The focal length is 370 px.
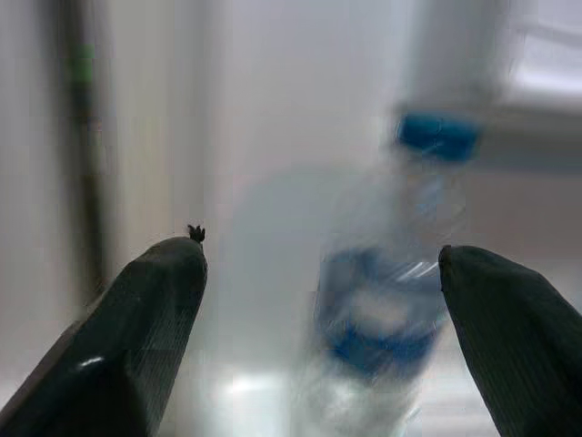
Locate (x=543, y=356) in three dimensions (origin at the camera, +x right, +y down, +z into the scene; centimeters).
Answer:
(4.1, 2.3, 6.1)

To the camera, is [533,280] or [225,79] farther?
[225,79]

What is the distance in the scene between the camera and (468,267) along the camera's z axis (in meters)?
0.09

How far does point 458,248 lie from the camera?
0.325 ft

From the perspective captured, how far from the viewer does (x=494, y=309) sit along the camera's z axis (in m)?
0.07

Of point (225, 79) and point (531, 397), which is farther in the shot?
point (225, 79)

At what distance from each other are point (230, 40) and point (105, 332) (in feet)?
0.63

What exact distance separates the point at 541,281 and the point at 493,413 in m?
0.03

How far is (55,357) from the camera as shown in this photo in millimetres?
58

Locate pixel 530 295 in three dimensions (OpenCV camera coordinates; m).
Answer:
(0.044, 0.014, 0.068)

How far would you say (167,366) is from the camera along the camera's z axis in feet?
0.24

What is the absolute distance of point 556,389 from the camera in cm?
6.0

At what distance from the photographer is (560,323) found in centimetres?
6.1

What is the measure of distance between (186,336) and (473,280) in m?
0.07

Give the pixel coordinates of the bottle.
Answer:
[391, 291]

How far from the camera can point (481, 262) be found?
3.36 inches

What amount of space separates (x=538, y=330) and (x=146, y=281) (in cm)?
6.9
